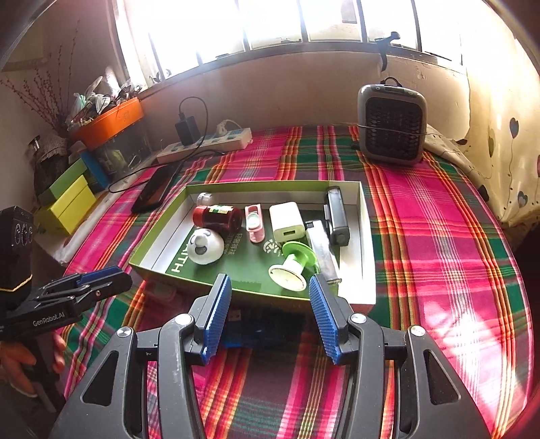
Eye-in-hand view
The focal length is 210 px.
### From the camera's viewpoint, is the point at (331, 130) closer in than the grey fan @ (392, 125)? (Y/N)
N

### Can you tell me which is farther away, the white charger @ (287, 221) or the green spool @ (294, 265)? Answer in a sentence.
The farther one is the white charger.

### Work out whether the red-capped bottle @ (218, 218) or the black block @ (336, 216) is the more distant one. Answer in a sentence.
The red-capped bottle is further away.

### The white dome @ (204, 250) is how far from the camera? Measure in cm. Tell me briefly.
Roughly 20.8 centimetres from the viewpoint.

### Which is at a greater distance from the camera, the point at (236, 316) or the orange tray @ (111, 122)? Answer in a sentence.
The orange tray @ (111, 122) is the more distant one.

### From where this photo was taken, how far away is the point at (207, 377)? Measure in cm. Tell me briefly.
Looks like 13.5 centimetres.

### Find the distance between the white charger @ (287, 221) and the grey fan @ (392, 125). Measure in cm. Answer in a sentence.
I get 23.2 centimetres.

